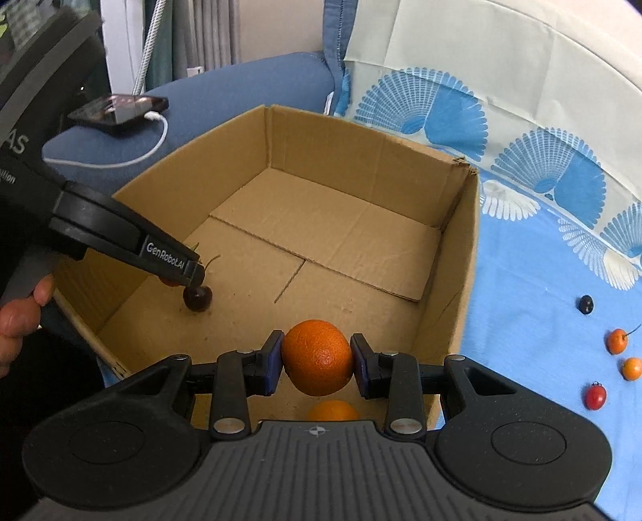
### Which way would a fan aimed from the dark cherry at (198, 298) at the orange at (316, 356) push the air, right or left as seen by the camera?
A) left
B) right
B

### In which direction, leftward or rightward from the camera, would a sideways sweep of the dark cherry at (198, 298) bring it into contact with the orange at (316, 356)?
A) rightward
B) leftward
A

### Suppose the orange at (316, 356) and the dark cherry at (198, 298) were aligned directly in front of the lens, one behind the other. Which would be hidden, the dark cherry at (198, 298) or the orange at (316, 356)?
A) the dark cherry
B) the orange
A

### Would the dark cherry at (198, 298) need a longer hook than the orange at (316, 356) to pull it in to the camera?
A) no
B) yes
B

